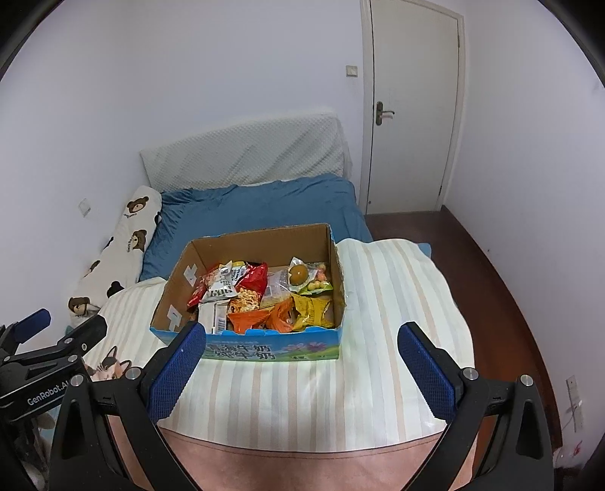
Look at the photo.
Say the depth of the spot at [231, 369]. Around 38 cm.
What's the depth to the spot at [190, 144]? Around 140 cm.
Of the spot at [412, 222] and the spot at [478, 194], which lies nearer to the camera? The spot at [478, 194].
How far does the camera sit from the spot at [439, 97]? Around 126 cm.
depth of the spot at [295, 170] Around 160 cm.
Please tell me the depth of the spot at [462, 124] as seen from the camera. Around 137 cm.
